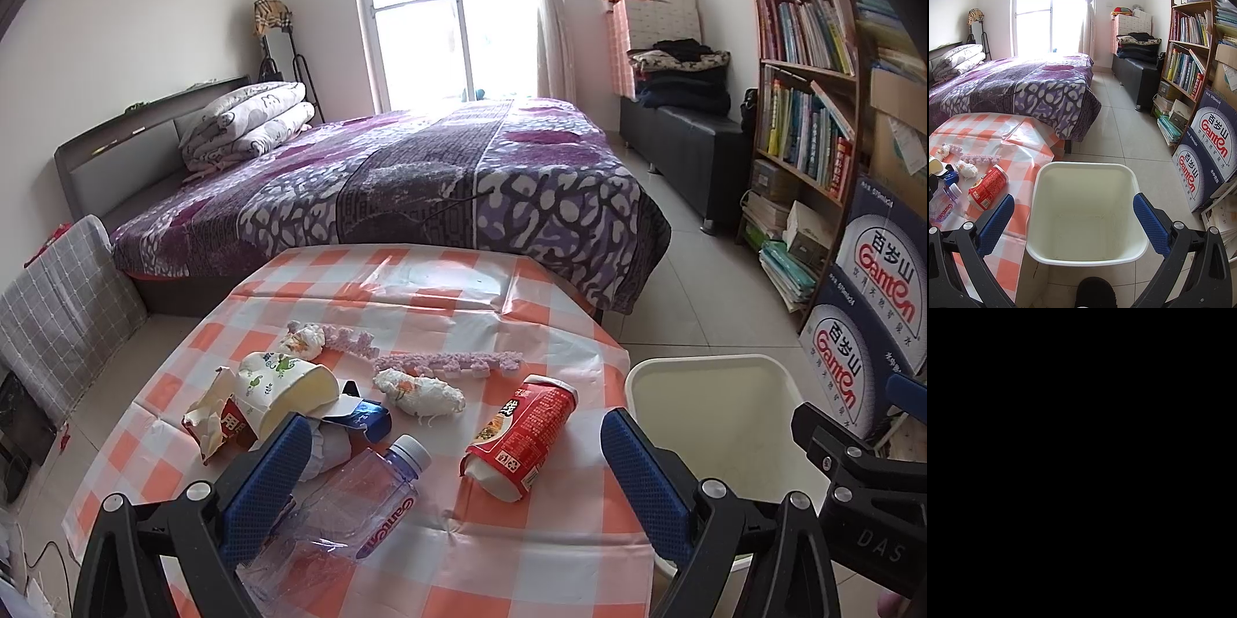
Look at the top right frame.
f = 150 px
Quick one: depth of the carton at pixel (988,187)? (Unit: centimetres) Answer in JSON.
=> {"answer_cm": 23.1}
Distance from the floor at pixel (1122,133) to the white bin at pixel (1084,211)? (Unit: centimetres) Answer in JSON.
=> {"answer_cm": 60.5}
Next: depth of the floor at pixel (1122,133) minus depth of the white bin at pixel (1084,211). (Unit: centimetres) Answer in JSON.
=> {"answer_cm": 44.9}
Need the farther of the point at (1111,239) and the point at (964,101) from the camera. Answer in JSON.
=> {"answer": "point at (964,101)"}
